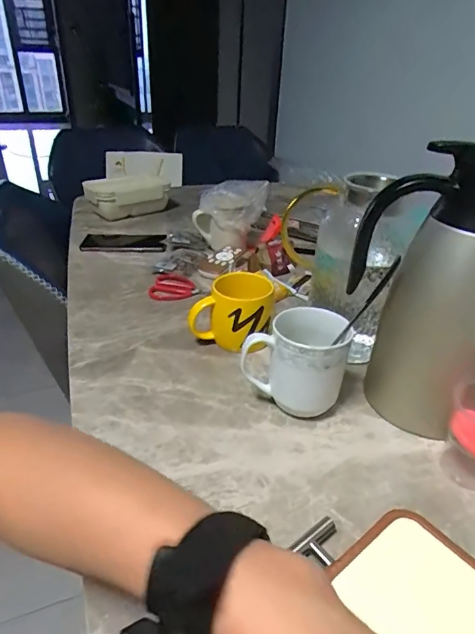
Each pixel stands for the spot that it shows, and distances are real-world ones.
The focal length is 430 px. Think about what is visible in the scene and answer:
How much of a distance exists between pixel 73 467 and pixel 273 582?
4.82 inches

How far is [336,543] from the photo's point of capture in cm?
35.8

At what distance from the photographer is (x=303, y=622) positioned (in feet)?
0.579

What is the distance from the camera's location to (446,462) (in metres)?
0.430

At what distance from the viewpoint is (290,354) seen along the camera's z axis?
1.381ft

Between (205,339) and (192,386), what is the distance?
0.275 ft

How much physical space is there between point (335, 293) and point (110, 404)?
0.959 ft

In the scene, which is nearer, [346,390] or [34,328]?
[346,390]

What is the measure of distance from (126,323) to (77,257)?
0.833 ft

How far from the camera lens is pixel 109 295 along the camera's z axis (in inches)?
26.73

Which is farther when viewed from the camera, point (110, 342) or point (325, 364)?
point (110, 342)

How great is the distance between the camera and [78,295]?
67.8 centimetres

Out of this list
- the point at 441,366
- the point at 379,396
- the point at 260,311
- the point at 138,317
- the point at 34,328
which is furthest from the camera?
the point at 34,328

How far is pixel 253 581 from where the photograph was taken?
0.605ft

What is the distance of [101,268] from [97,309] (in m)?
0.138

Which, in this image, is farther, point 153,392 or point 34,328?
point 34,328

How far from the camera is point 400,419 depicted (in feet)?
1.548

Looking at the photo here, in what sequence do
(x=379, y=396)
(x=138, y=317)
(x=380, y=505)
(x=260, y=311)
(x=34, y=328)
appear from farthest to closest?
(x=34, y=328) > (x=138, y=317) > (x=260, y=311) > (x=379, y=396) > (x=380, y=505)

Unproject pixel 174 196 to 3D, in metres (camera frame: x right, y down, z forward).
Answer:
(-0.150, -0.290, 1.029)

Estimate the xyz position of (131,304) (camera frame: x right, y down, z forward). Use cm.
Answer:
(-16.0, -1.8, 64.5)

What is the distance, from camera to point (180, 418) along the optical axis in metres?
0.465

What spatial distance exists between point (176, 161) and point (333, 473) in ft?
4.413

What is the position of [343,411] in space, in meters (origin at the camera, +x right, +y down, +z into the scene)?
(0.119, 0.107, 0.484)
